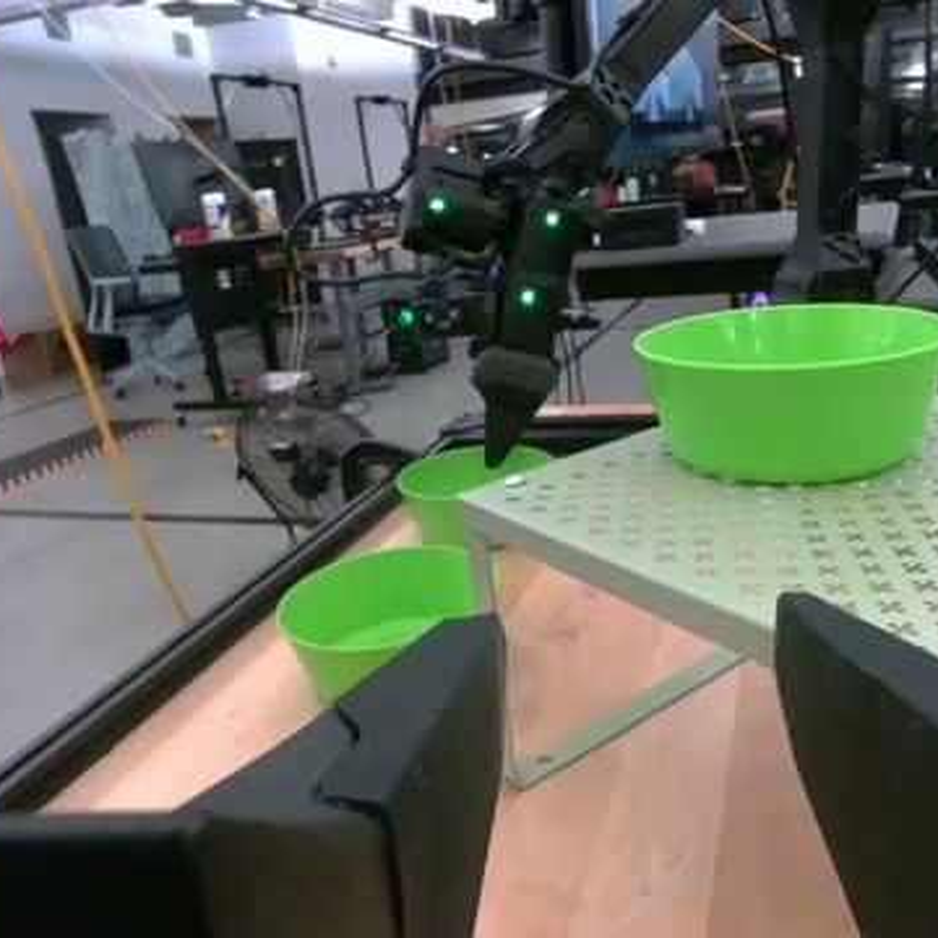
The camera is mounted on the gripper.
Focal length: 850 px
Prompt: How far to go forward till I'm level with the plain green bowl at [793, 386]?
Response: 17.7 centimetres along the approach axis.

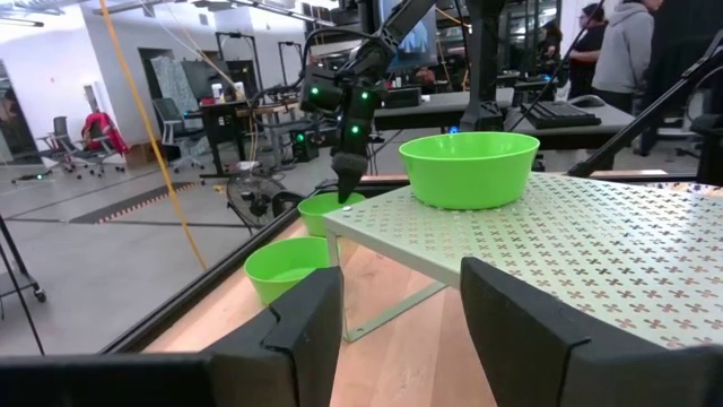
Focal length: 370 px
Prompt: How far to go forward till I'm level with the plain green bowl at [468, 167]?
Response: 17.6 centimetres along the approach axis.

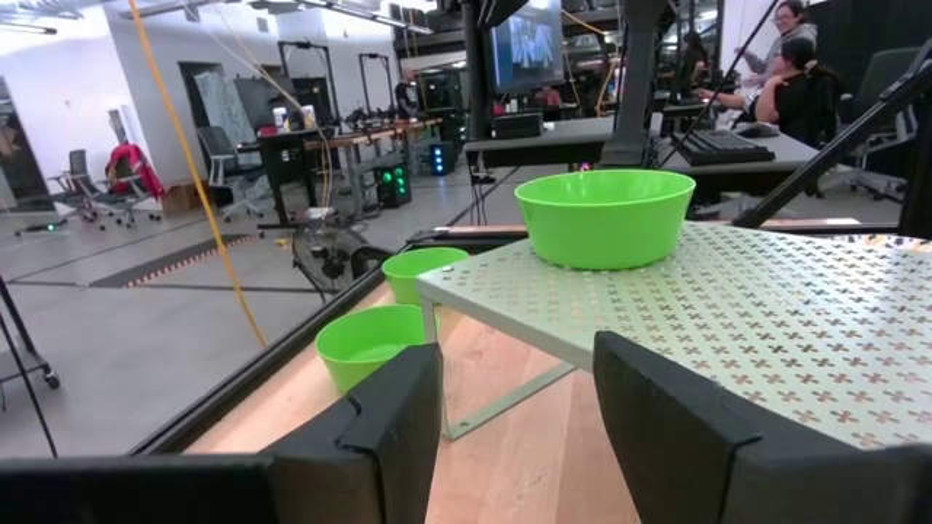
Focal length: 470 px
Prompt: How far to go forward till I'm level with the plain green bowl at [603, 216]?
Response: 17.6 centimetres along the approach axis.

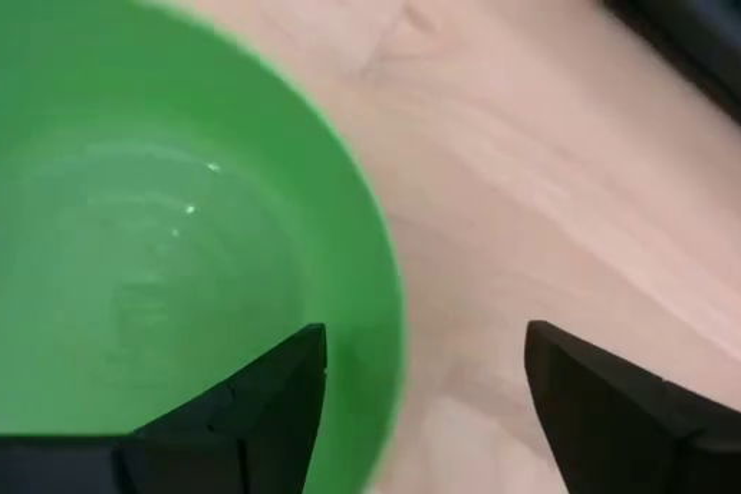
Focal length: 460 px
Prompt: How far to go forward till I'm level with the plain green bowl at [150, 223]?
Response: 2.0 centimetres along the approach axis.

